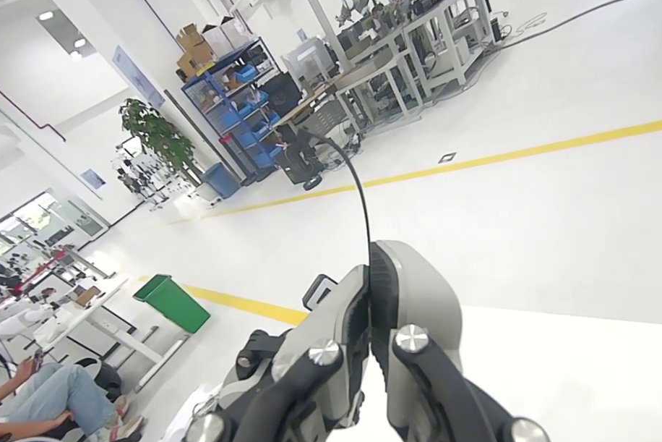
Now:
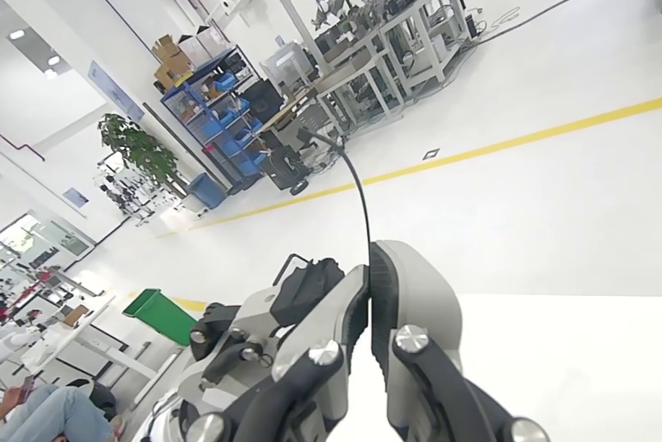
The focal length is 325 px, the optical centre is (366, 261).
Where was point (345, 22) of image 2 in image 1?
[369, 19]
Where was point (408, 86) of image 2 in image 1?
[428, 87]
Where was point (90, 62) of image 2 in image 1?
[115, 47]
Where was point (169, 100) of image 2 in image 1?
[190, 89]
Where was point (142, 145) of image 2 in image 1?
[161, 132]
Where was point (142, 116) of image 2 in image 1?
[163, 103]
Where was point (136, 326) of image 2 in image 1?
[145, 310]
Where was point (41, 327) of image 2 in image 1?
[54, 305]
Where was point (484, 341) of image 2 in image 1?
[495, 356]
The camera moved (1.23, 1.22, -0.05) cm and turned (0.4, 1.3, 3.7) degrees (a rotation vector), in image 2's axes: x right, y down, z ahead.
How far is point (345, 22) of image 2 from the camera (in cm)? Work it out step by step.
Match in image 1: (369, 19)
Lens distortion: small
Without the rotation = (369, 19) rotated by (-0.4, -1.3, -3.7) degrees = (346, 23)
Disparity in x = 346 − 345 = 1 px, too small to triangulate
Estimated depth ≈ 375.2 cm
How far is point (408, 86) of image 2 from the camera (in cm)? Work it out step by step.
Match in image 1: (428, 87)
Lens distortion: small
Without the rotation = (428, 87) rotated by (-0.4, -1.3, -3.7) degrees = (409, 87)
Disparity in x = 409 − 408 = 1 px, too small to triangulate
Estimated depth ≈ 373.3 cm
